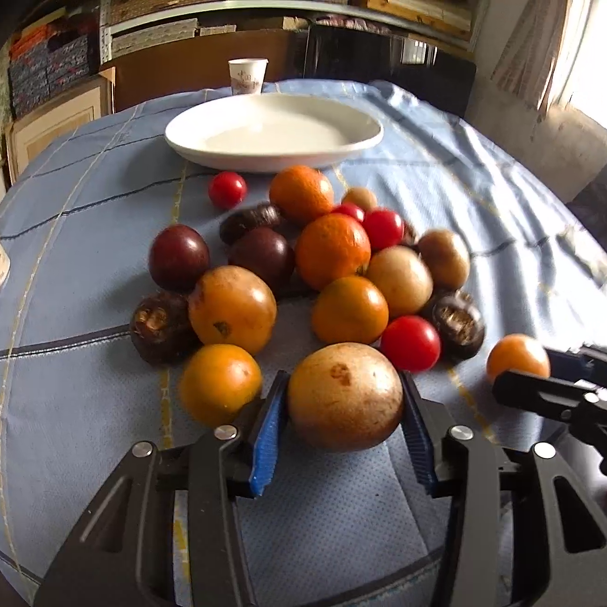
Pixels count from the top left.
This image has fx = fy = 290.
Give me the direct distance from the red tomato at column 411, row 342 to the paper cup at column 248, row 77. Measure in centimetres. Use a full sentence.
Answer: The direct distance between the red tomato at column 411, row 342 and the paper cup at column 248, row 77 works out to 53.1 centimeters.
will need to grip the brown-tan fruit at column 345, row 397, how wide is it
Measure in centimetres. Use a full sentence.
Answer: For the brown-tan fruit at column 345, row 397, the width is 4.4 centimeters.
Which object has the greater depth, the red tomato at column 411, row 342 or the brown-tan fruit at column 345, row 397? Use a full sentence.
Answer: Seen from the camera, of the red tomato at column 411, row 342 and the brown-tan fruit at column 345, row 397 the further one is the red tomato.
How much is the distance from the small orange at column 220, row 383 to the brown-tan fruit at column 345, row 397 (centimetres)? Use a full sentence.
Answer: Measured point to point, the small orange at column 220, row 383 and the brown-tan fruit at column 345, row 397 are 5.0 centimeters apart.
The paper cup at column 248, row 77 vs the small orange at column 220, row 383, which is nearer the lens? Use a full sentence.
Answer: Of the paper cup at column 248, row 77 and the small orange at column 220, row 383, the camera is closer to the small orange.
